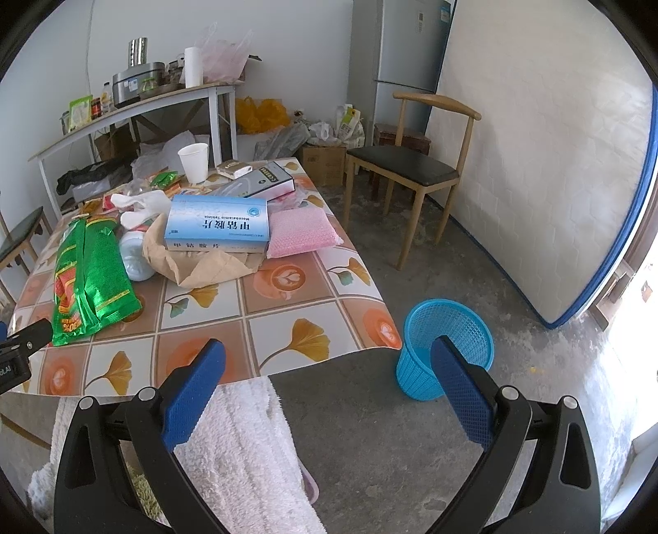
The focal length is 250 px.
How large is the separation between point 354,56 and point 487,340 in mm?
2192

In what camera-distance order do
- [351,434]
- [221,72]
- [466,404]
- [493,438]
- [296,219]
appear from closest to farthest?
[493,438], [466,404], [296,219], [351,434], [221,72]

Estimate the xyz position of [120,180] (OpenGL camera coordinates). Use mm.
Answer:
(-1175, 520, -1017)

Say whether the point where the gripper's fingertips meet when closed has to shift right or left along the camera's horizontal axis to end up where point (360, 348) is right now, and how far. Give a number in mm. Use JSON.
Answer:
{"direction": "right", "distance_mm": 30}

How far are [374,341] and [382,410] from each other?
0.499 meters

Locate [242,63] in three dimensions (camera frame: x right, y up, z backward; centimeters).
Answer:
(-34.9, 87.0, -74.5)

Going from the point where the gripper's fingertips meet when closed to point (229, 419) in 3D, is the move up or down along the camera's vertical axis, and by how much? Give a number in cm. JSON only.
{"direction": "down", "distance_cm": 9.5}

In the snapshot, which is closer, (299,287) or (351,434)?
(299,287)

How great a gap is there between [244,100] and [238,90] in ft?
1.124

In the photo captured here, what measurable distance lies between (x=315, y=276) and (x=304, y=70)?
2.162 metres

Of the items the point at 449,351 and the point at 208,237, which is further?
the point at 208,237

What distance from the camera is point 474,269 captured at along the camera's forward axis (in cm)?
107.9

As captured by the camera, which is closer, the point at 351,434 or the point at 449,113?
the point at 351,434

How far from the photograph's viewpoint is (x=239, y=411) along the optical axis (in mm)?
203

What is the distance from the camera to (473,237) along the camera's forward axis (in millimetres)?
1253

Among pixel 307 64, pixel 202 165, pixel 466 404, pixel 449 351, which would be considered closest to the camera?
pixel 466 404

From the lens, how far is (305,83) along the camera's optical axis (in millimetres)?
1708

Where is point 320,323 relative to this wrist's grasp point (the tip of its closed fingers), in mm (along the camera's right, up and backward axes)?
(-6, -14, -113)

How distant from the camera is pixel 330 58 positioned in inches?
62.47

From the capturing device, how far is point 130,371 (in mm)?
176

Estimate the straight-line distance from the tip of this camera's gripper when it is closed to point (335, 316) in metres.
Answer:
0.122

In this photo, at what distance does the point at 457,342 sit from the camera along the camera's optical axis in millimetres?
657

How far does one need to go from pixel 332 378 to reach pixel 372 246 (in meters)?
0.668

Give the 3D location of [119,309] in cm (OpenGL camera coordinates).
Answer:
(-22.6, -4.1, -20.6)

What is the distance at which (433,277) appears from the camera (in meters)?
1.018

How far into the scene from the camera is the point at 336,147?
1486mm

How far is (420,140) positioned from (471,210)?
0.483 m
